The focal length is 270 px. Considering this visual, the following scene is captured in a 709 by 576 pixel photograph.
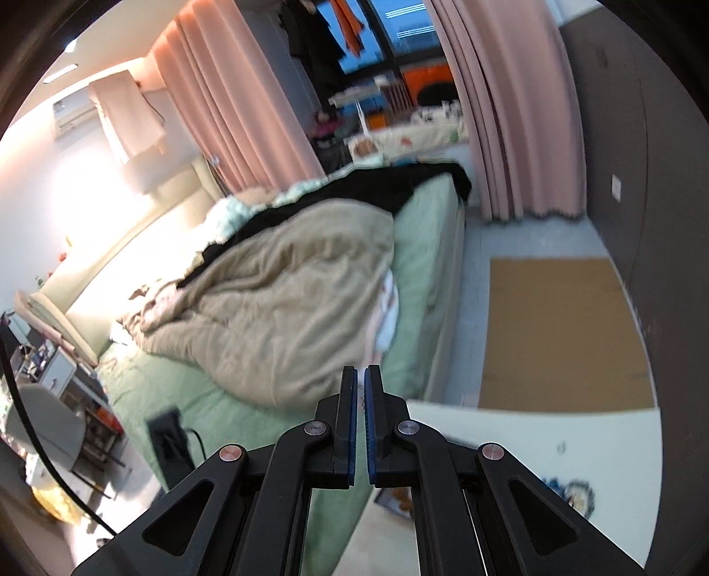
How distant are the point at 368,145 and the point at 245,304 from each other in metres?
1.317

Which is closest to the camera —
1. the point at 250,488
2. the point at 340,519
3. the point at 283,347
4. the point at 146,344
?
the point at 250,488

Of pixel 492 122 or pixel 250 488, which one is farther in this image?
pixel 492 122

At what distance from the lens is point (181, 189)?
1.770m

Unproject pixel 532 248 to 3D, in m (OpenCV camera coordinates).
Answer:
(0.901, -0.291, 1.190)

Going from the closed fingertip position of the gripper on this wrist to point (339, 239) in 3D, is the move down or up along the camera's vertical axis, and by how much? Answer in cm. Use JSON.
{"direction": "up", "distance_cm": 19.5}

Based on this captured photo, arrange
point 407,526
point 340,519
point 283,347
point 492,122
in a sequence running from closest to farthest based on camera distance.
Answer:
point 407,526
point 340,519
point 283,347
point 492,122

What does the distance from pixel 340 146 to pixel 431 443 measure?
190.1 centimetres

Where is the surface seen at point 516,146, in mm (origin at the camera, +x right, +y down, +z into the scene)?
(827, -828, 1075)

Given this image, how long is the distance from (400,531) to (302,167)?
6.282 ft

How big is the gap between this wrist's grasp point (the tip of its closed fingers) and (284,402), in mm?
352

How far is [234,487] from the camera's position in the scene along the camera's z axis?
0.171ft

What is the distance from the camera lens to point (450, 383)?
2.876 ft

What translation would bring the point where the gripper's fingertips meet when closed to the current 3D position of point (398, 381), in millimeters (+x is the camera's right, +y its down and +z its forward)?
(69, 98, 333)

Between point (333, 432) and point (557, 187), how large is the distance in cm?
168.5

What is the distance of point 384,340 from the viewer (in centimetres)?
52.3

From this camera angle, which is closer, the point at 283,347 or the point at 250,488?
the point at 250,488

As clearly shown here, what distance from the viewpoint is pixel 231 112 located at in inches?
57.59

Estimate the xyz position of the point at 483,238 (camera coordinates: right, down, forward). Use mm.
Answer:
(703, -374, 1400)

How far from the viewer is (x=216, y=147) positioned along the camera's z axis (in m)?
1.716

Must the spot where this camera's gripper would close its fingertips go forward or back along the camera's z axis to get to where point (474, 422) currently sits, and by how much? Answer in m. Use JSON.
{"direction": "forward", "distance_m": 0.216}

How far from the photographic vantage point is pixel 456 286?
94.8 cm

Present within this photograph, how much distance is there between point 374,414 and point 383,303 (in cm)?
50.6

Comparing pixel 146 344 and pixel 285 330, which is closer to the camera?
pixel 285 330

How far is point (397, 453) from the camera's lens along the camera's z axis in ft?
0.235

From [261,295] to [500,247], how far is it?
1.208 meters

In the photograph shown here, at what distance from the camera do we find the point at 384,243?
0.706 meters
